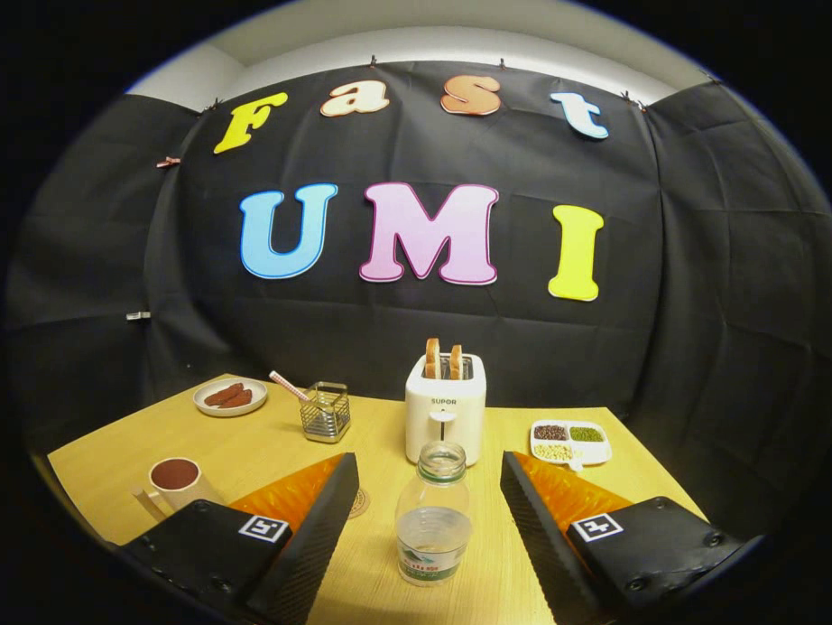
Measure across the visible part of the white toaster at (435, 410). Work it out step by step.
Physical size ≈ 11.3 cm
Opposite edges: (406, 410), (484, 410)
Apparent size = 484 − 406 = 78 px
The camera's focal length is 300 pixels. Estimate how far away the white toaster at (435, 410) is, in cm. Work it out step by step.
Depth = focal length × physical size ÷ apparent size = 300 × 11.3 ÷ 78 = 43.5 cm
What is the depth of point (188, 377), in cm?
85.0
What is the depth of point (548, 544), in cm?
6.7
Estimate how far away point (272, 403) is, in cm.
61.9
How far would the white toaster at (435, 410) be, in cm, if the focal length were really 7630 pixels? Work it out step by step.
Depth = focal length × physical size ÷ apparent size = 7630 × 11.3 ÷ 78 = 1105.4 cm
